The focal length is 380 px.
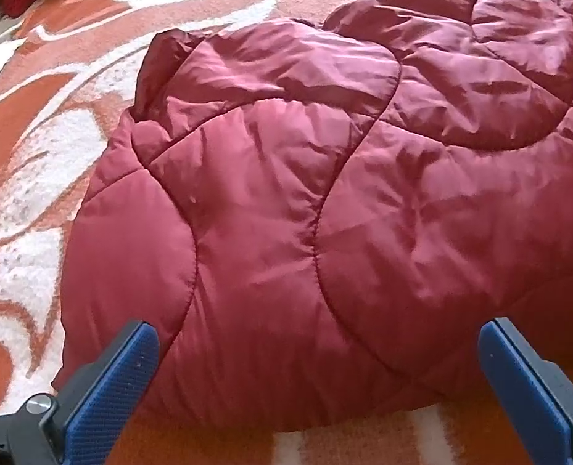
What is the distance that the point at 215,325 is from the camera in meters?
0.16

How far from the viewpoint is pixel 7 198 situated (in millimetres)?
391

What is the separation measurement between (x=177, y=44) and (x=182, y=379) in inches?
10.48

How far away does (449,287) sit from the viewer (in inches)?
5.85

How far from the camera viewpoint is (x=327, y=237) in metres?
0.17

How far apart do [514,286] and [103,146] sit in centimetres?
41.8

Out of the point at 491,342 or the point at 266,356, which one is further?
the point at 266,356

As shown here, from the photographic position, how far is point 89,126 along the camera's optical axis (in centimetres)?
42.1

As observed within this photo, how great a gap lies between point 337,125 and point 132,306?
0.14 metres

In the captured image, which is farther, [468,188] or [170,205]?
[170,205]

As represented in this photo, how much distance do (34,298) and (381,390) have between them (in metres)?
0.32

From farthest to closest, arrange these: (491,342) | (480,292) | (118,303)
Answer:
(118,303)
(480,292)
(491,342)

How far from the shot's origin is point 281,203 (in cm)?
18.0

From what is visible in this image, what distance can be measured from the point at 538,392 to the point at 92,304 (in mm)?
191

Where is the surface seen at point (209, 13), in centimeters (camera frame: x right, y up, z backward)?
(-12.2, 32.4, -49.4)

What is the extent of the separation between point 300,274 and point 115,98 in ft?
1.33

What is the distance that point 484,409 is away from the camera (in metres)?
0.19

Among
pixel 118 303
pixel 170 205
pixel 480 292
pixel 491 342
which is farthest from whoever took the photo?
pixel 170 205

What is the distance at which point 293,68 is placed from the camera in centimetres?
23.1

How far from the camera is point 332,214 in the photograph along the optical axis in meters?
0.17

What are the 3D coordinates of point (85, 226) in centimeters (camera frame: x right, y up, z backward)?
(-12.0, 0.2, -20.5)

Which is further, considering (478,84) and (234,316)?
(478,84)

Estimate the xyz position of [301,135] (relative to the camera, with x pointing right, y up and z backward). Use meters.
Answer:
(0.008, 0.051, -0.196)
